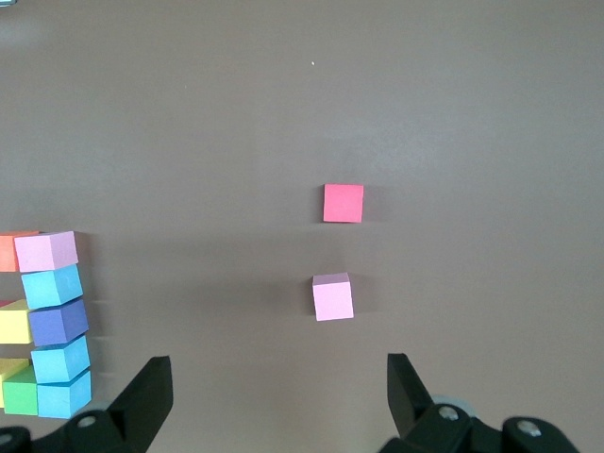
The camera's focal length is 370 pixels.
> In which direction, leftward or rightward from the camera, would a sideways sweep of the light blue block at column 49, row 288 bring it into contact with the pink cube at column 332, row 293?
Rightward.
> Starting your eye at the light blue block at column 49, row 288 in the image and moving it to the pink cube at column 332, row 293, does your gaze move right or left?
Right.
